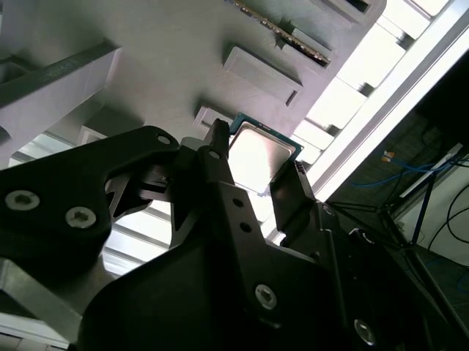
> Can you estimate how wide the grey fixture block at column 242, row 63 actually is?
0.6 inches.
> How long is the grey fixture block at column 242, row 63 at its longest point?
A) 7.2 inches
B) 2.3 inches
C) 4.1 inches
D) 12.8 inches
B
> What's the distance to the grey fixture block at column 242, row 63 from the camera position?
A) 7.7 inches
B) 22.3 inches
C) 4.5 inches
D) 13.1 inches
A
